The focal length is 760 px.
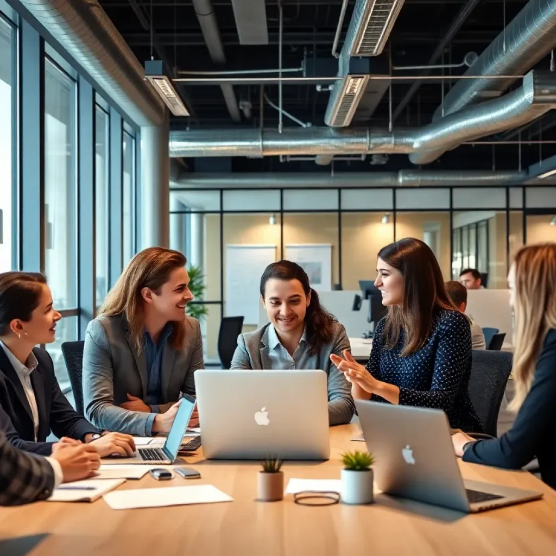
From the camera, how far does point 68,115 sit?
25.7ft

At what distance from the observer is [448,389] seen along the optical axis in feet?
9.28

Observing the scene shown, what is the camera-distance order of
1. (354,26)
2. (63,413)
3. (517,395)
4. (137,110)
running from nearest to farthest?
(517,395) < (63,413) < (354,26) < (137,110)

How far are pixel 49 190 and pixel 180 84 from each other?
12.2ft

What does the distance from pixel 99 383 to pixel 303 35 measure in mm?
6516

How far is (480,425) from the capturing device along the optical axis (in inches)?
115

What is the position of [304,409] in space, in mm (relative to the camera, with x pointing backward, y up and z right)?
(-2254, -389, 78)

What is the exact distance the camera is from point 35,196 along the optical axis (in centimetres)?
589

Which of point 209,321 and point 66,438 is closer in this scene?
point 66,438

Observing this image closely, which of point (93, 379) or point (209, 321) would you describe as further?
point (209, 321)

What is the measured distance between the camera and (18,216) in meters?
5.80

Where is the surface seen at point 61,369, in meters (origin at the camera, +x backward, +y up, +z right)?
(-7.39, -0.89, -2.11)

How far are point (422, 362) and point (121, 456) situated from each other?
3.96ft

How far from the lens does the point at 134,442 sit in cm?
264

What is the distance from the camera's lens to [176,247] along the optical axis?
13859mm

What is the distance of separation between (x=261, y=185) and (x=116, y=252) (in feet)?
14.4

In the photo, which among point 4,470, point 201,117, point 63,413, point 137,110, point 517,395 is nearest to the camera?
point 4,470

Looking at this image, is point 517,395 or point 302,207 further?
point 302,207

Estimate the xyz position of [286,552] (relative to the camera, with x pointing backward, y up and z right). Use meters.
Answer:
(-1.56, -0.56, 0.02)

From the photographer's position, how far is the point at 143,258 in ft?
10.5

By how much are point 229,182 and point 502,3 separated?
637 cm

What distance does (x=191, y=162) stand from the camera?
560 inches

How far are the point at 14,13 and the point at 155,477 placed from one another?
4.71 metres
